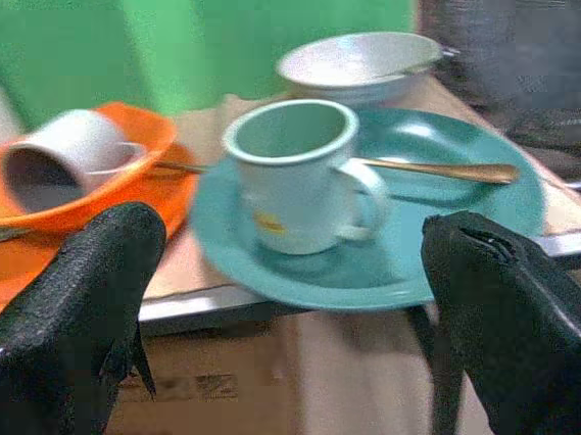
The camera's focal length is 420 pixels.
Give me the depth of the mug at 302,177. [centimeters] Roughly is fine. 24 cm
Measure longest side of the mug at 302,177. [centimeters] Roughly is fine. 10 cm
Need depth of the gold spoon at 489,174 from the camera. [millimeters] 278 mm
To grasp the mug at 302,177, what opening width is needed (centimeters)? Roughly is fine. 7 cm
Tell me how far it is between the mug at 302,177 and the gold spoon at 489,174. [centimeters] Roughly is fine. 14 cm
